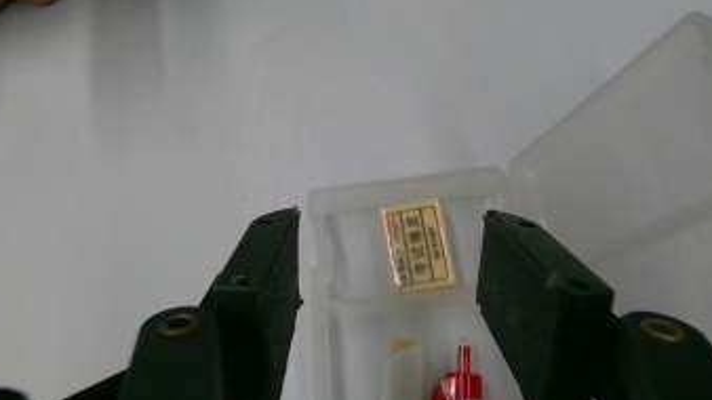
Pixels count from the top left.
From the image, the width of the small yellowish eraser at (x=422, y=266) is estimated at 0.8 inches.
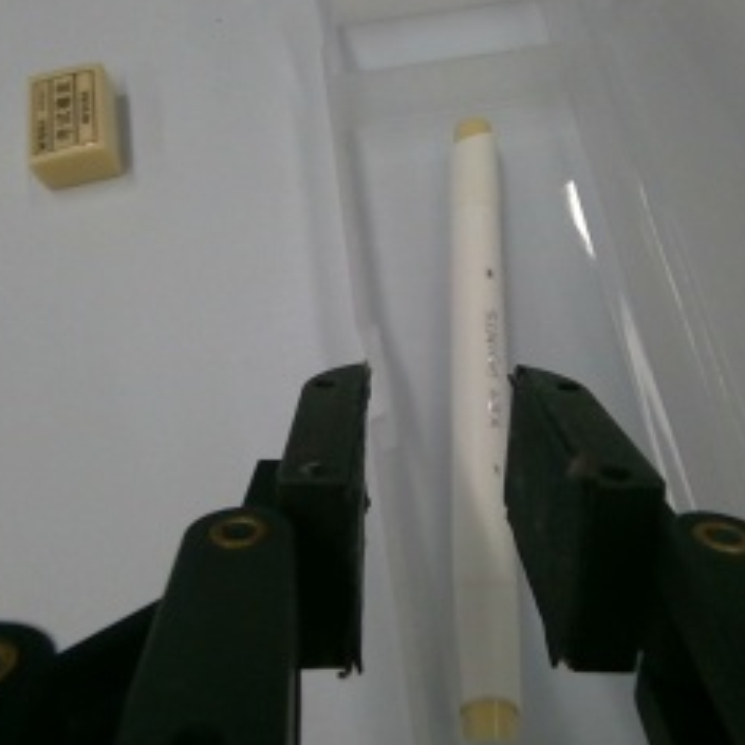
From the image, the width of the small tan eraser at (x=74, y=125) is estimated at 0.9 inches.
